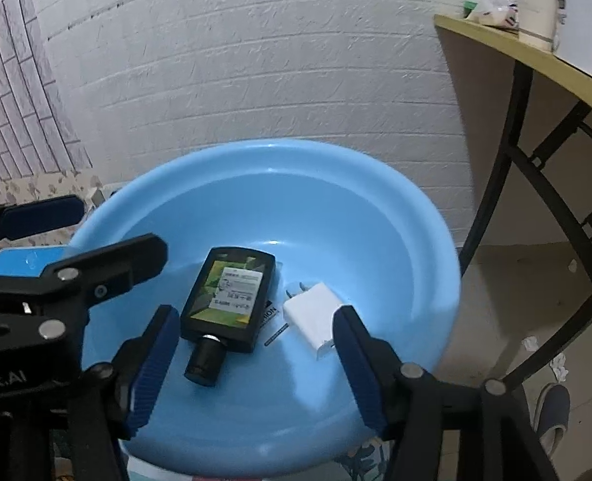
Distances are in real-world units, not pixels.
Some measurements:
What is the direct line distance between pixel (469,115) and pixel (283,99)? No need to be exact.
43cm

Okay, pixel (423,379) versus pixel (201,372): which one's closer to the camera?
pixel (423,379)

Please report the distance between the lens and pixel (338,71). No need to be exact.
55cm

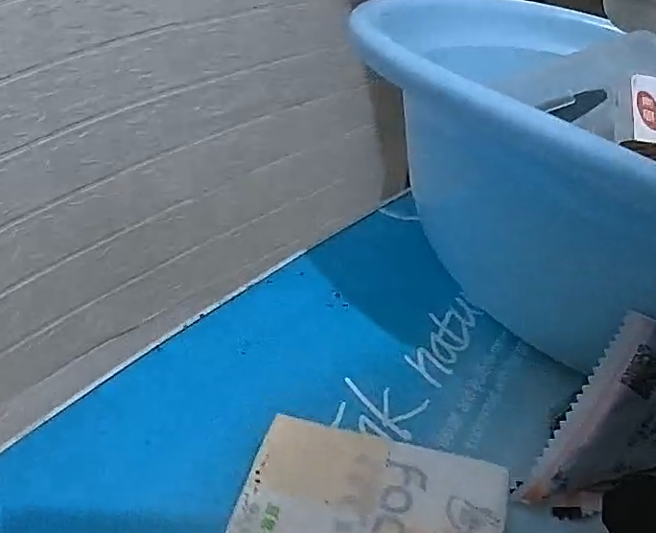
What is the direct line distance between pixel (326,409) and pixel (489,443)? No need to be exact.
5cm

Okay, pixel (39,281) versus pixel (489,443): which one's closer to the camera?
pixel (489,443)

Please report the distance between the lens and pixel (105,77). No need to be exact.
56cm

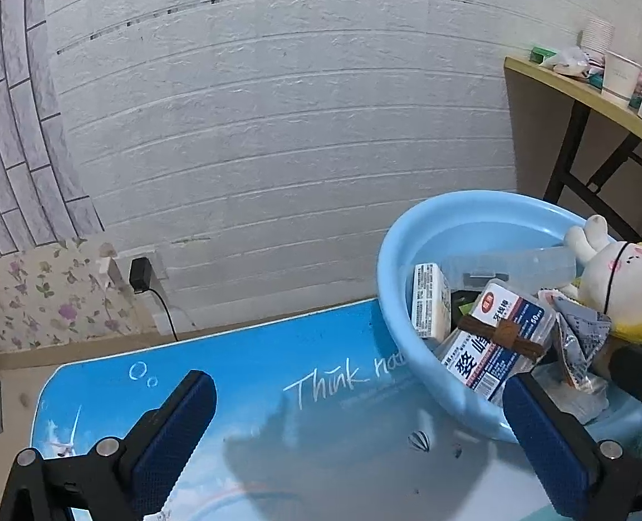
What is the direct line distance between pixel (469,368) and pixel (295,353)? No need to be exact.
15cm

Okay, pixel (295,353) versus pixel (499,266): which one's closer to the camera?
pixel (499,266)

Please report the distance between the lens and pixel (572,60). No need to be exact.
43cm

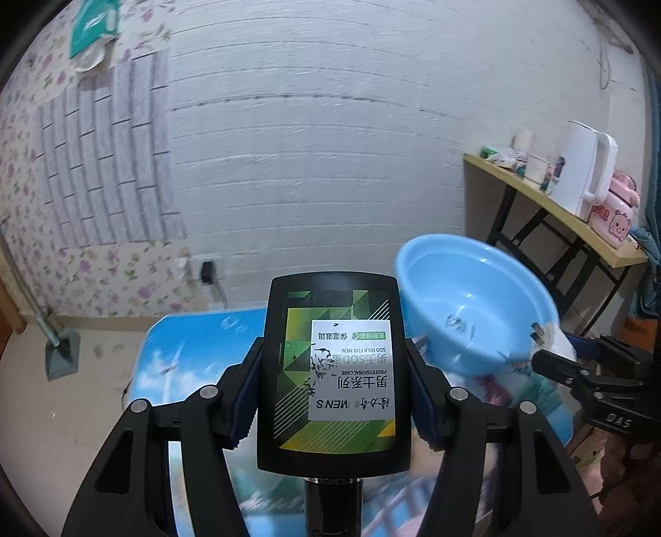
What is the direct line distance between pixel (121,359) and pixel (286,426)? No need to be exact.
116cm

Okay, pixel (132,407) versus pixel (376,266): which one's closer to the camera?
pixel (132,407)

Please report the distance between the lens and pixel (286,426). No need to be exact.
8cm

